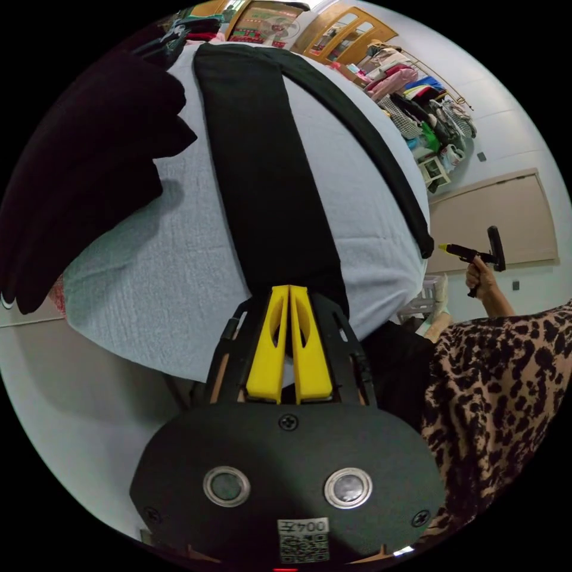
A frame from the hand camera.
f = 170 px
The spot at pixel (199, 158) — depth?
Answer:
184 mm
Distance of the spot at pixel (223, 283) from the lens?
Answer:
200 mm
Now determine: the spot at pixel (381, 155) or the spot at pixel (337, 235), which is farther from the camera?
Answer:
the spot at pixel (381, 155)
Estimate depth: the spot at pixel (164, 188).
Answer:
164 mm
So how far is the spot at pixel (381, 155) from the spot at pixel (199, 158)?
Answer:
474 mm
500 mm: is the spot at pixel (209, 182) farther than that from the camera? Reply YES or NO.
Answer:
NO
